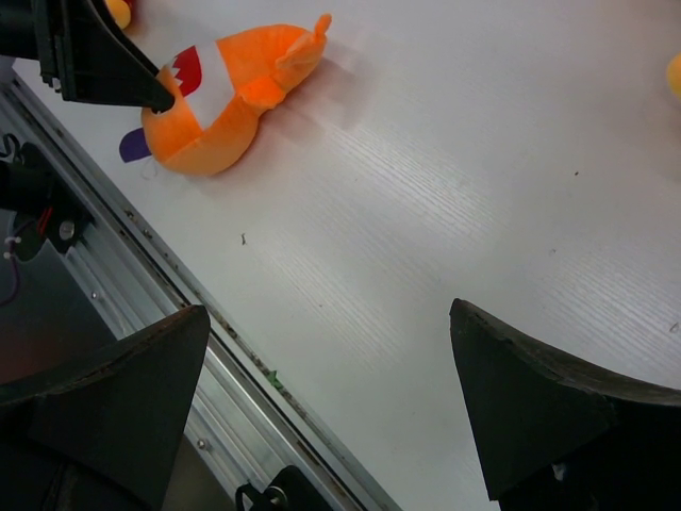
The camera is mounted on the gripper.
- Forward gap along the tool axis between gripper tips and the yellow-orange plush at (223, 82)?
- 300mm
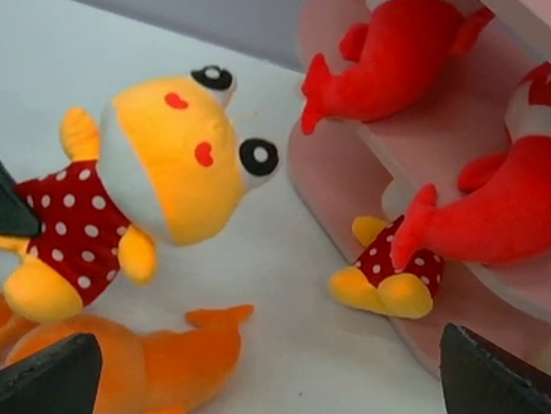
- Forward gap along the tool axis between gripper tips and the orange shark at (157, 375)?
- 159mm
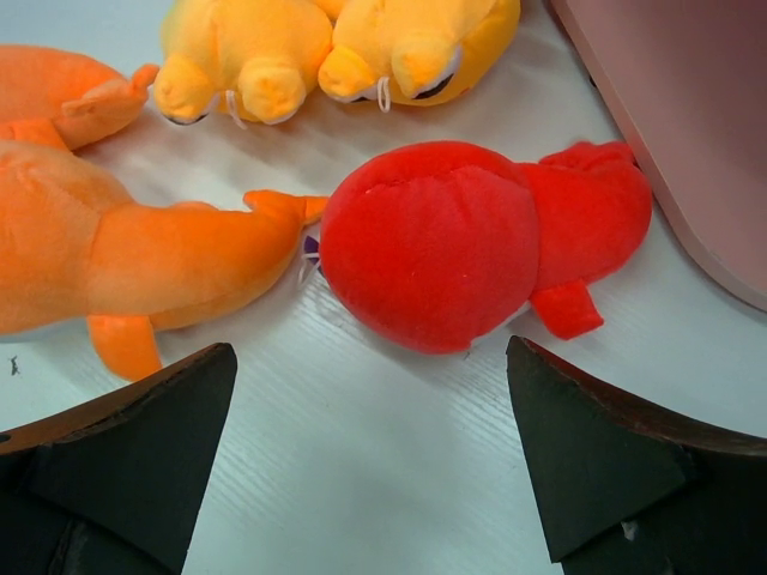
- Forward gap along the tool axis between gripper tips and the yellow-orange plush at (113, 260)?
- 84mm
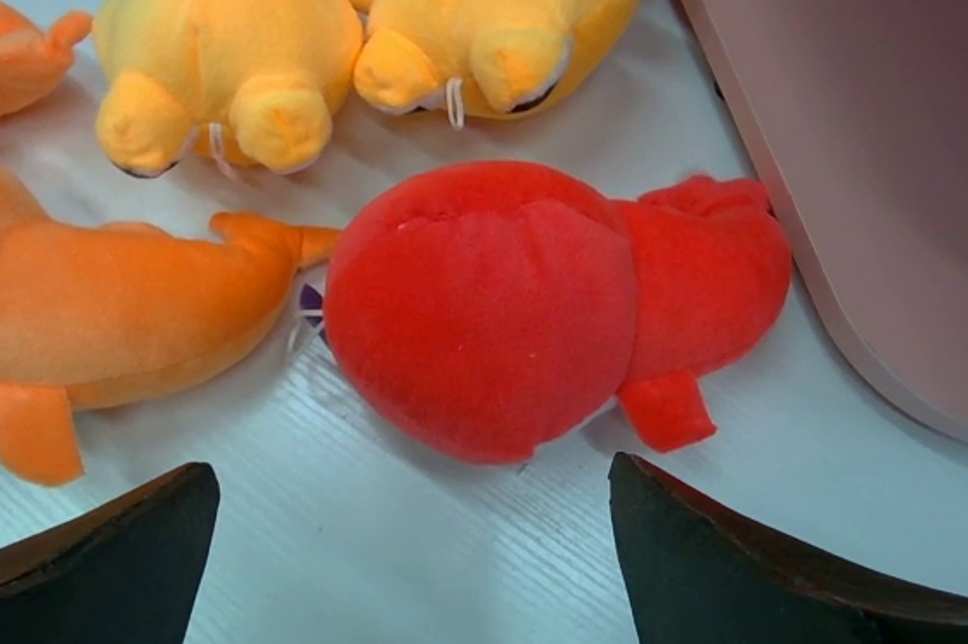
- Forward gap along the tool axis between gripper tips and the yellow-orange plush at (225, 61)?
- 172mm
